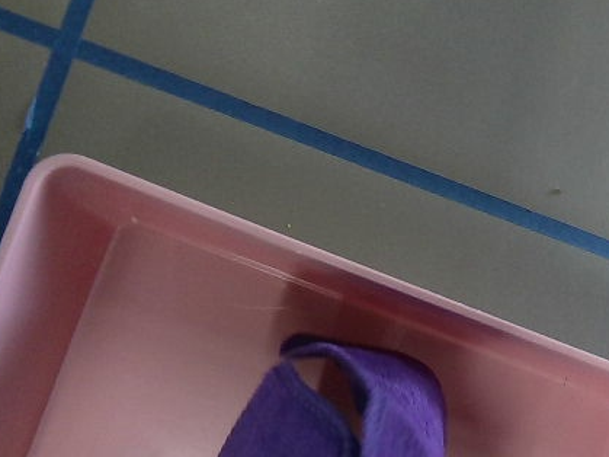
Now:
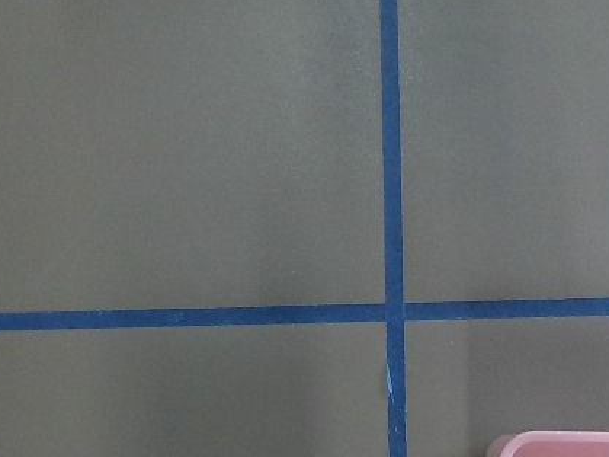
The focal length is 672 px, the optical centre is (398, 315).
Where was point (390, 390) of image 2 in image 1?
[28, 126]
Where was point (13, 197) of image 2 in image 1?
out of view
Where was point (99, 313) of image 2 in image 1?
out of view
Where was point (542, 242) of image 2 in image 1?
[257, 38]
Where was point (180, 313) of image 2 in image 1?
out of view
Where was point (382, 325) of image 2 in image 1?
[47, 52]
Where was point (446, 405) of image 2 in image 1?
hidden
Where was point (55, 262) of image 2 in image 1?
out of view
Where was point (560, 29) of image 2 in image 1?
out of view
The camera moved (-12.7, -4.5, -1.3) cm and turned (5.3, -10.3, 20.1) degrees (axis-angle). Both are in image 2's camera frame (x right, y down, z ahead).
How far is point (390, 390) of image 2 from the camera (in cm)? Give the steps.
Match in image 1: (28, 126)
Lens distortion: small
With the camera's turn undone = (28, 126) rotated by (-5.3, 10.3, -20.1) degrees = (147, 308)
Parallax in x = 147 - 390 = -243 px
Pixels from centre = 147 - 398 = -251 px
Depth = (focal length * move right - pixels from centre * move ahead) / parallax = (672 * (-12.7) - (-251) * (-1.3)) / (-243) = (-8534.4 - 326.3) / (-243) = -8860.7 / (-243) = 36.5 cm
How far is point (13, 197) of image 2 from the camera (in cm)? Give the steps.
Match in image 1: out of view, so can't triangulate
Depth by eye: about 37.3 cm
